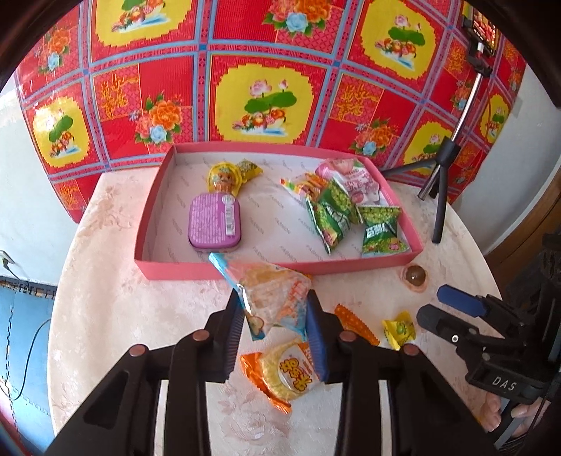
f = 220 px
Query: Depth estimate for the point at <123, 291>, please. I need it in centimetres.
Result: Its depth is about 15.0 cm.
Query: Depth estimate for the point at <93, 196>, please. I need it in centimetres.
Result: Its depth is about 20.5 cm.
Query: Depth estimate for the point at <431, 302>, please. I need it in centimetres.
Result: Its depth is about 19.3 cm.
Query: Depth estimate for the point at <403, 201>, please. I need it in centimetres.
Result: Its depth is about 30.0 cm.
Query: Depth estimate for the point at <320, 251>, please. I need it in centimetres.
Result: Its depth is about 20.8 cm.
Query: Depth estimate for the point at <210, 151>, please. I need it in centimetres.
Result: Its depth is about 25.1 cm.
